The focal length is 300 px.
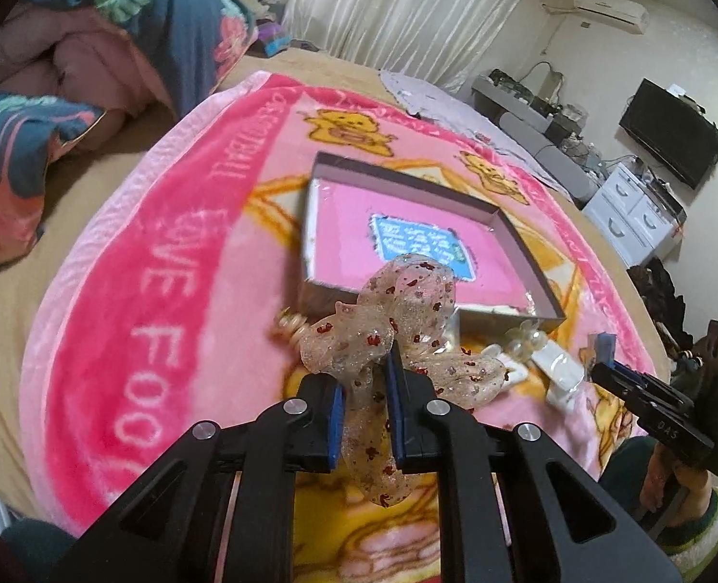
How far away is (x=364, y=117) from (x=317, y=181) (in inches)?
13.48

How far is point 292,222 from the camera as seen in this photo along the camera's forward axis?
29.6 cm

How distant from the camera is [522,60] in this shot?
6.654 ft

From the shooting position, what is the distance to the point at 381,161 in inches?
18.16

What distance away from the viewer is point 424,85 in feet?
4.548

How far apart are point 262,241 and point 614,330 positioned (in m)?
0.622

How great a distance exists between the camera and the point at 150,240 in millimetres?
221

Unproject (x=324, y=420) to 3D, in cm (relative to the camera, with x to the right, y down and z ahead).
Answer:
(-0.9, 3.4, 7.3)

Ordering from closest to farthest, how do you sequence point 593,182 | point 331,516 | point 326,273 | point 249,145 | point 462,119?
point 331,516
point 326,273
point 249,145
point 462,119
point 593,182

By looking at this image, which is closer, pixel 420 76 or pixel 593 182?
pixel 593 182

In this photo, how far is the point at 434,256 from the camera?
1.079 ft

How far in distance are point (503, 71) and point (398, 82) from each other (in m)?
2.086

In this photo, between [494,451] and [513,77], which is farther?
[513,77]

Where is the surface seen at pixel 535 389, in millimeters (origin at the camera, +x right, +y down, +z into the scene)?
(177, 101, 250)

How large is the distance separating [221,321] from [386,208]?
0.251 m

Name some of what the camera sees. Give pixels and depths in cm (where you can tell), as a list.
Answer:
- sheer glittery bow (394, 320): 11.9 cm
- shallow grey box (321, 162)

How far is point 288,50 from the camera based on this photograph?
1.068 m

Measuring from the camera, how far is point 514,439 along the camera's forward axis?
61mm
